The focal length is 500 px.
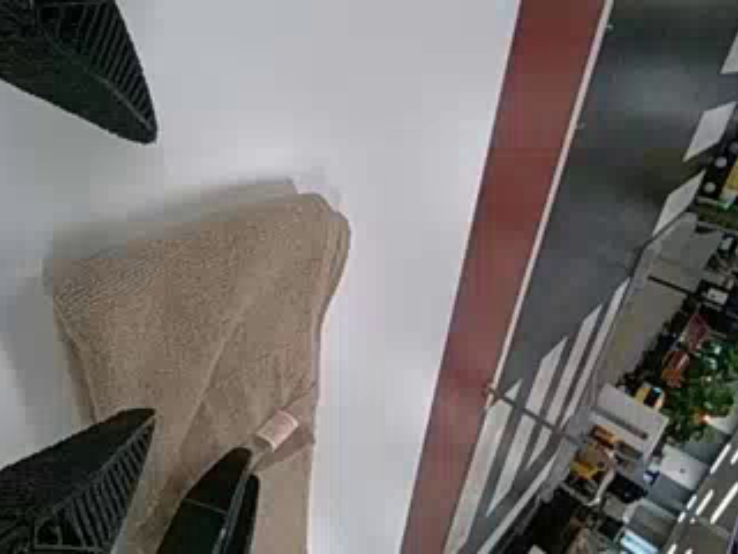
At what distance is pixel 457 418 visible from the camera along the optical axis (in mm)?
3440

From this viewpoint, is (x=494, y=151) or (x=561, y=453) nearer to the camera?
(x=494, y=151)

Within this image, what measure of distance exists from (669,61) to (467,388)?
9.619ft

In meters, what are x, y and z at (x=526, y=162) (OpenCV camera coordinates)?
(0.812, -0.589, 2.586)

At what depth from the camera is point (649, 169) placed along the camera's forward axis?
4.713m

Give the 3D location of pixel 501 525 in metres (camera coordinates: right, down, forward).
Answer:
(1.764, 3.307, 6.678)

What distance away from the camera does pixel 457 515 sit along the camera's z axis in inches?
180.99

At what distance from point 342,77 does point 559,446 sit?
8122mm

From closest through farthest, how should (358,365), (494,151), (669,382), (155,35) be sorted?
(155,35) < (358,365) < (494,151) < (669,382)

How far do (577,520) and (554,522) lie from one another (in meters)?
0.577

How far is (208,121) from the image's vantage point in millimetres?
270

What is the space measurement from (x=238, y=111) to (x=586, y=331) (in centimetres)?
589.1

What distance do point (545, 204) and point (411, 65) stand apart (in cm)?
286.4

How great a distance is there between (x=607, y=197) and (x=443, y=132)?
4.080 meters

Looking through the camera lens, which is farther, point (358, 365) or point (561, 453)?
point (561, 453)

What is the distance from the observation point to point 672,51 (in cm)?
373.1

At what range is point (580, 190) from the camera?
11.208 feet

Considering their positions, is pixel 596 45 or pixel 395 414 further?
pixel 596 45

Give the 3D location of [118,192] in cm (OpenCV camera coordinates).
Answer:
(-13.0, -4.4, 25.5)

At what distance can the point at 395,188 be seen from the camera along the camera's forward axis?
402 mm

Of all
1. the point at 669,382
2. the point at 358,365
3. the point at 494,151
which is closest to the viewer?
the point at 358,365

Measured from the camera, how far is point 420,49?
359 millimetres

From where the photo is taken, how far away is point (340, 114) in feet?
1.084
